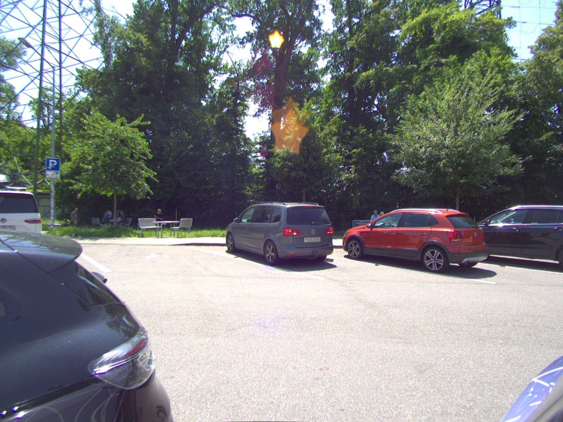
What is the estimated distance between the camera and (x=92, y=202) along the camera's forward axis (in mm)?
28622

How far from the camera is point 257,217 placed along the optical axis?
398 inches

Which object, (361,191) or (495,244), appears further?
(361,191)

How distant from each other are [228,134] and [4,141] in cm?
3801

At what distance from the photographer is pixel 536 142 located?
2032 cm

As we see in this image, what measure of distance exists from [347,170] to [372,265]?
20180 mm

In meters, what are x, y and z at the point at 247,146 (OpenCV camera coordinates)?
(-2.52, -4.67, 25.94)

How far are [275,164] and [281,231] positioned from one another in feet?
31.6

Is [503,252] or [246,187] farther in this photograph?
[246,187]

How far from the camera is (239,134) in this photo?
26.6 m

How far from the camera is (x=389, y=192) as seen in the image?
79.3ft

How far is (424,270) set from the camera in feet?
28.0

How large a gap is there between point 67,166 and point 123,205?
19.1ft

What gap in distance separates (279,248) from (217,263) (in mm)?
1684

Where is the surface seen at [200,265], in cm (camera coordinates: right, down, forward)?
(-205, 132, 868)

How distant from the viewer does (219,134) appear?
27.1 metres

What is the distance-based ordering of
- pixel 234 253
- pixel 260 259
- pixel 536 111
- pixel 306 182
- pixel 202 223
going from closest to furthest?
pixel 260 259
pixel 234 253
pixel 306 182
pixel 536 111
pixel 202 223

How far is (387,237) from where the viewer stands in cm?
958

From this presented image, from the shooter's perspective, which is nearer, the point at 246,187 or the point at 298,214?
the point at 298,214

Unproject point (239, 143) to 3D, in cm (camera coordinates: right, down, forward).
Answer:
(-319, -487, 2602)

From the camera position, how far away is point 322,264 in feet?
30.1

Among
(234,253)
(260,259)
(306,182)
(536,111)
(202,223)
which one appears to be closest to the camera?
(260,259)

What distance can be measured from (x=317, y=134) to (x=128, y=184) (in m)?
10.2
